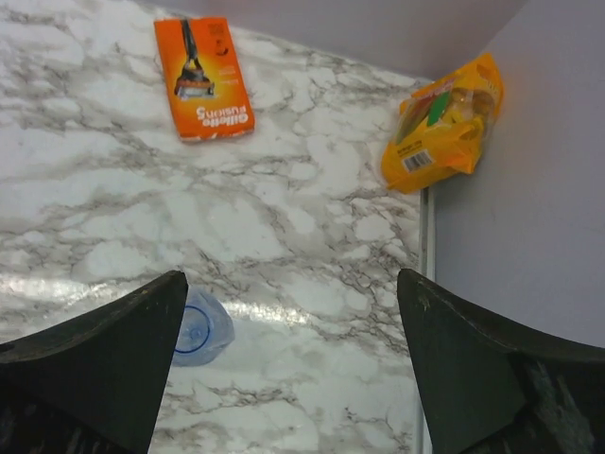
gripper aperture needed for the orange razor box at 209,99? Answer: 0.100m
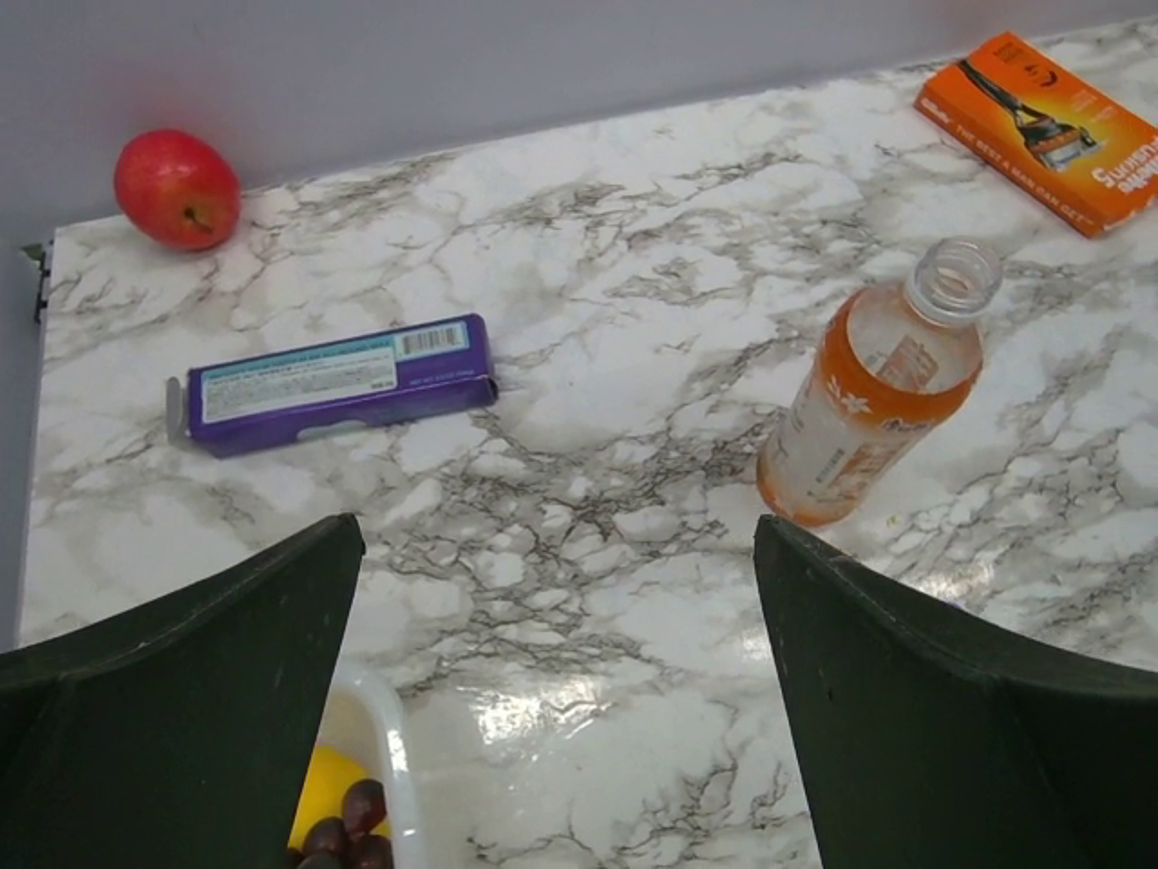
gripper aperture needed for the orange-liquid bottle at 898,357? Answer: 0.061m
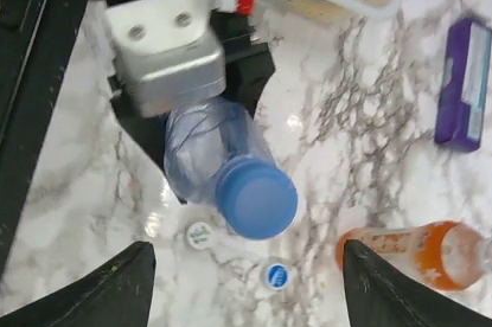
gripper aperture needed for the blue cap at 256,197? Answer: 0.035m
